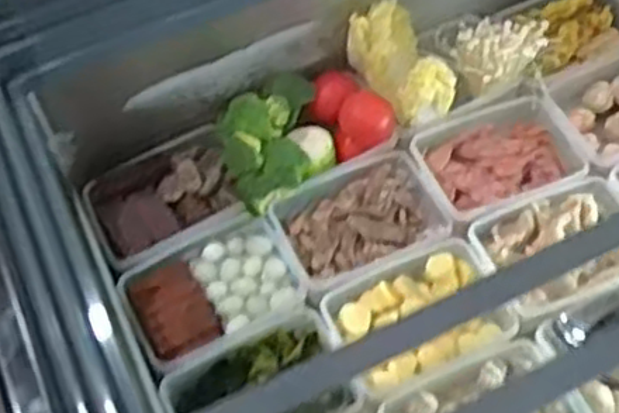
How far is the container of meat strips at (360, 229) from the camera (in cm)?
97.0
